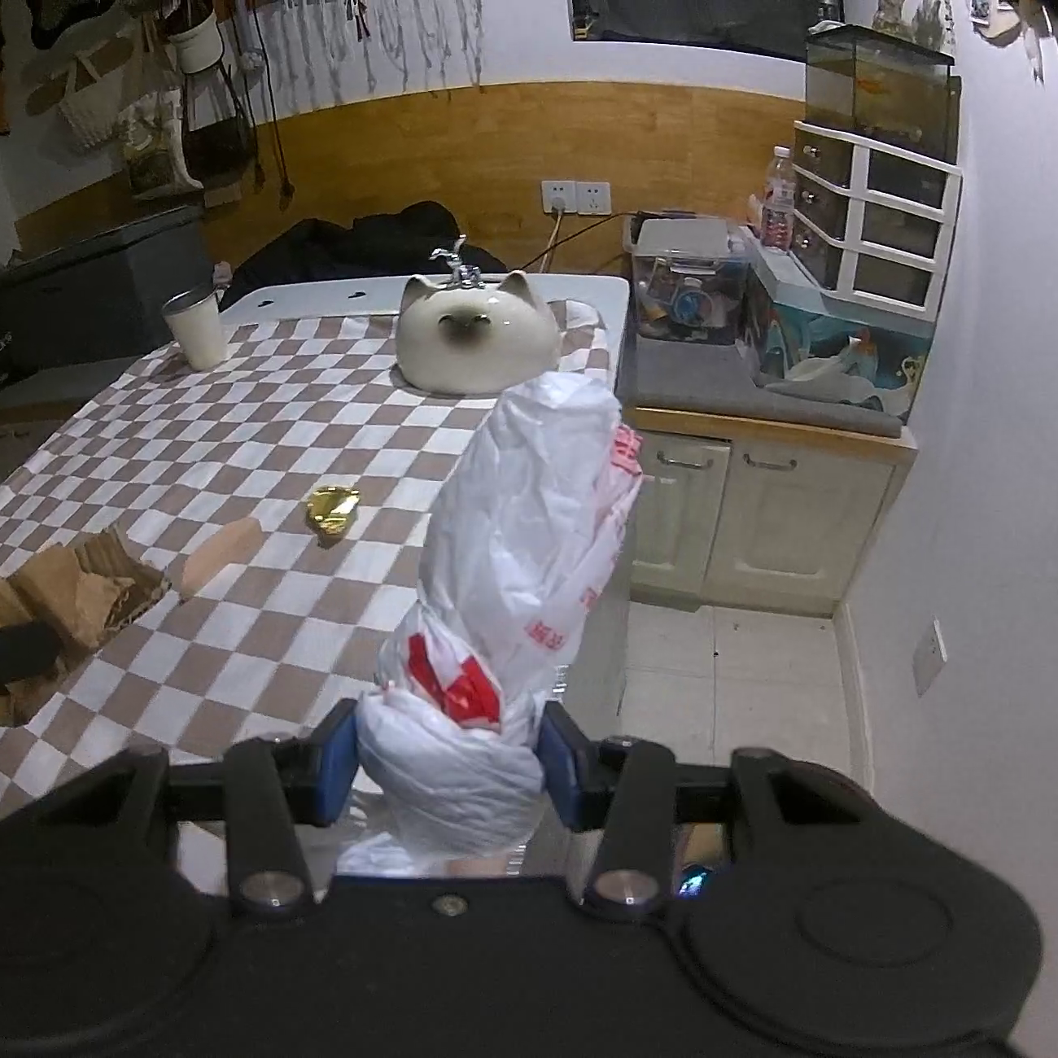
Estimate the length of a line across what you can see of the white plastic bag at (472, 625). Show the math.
Real span ~ 3.9 cm
Opposite edges: (410, 606), (574, 656)
Apparent span = sqrt((574 - 410)**2 + (656 - 606)**2) = 171 px
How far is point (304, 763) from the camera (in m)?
0.098
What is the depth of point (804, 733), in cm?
104.8
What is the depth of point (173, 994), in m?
0.038
